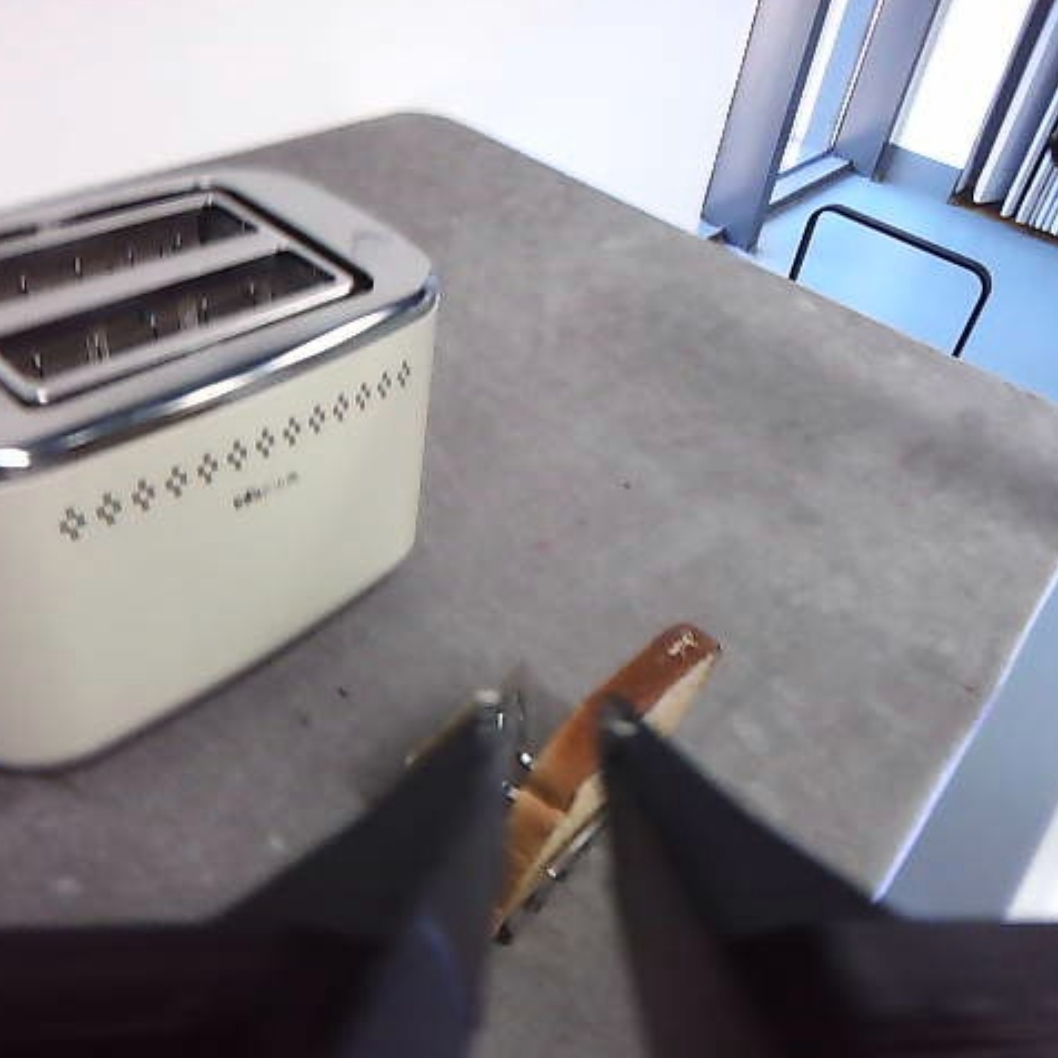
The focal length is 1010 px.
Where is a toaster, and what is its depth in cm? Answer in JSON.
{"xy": [130, 407], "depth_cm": 35.4}
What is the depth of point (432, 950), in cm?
8.7
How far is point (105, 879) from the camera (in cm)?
41.3
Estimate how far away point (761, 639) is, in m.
0.58
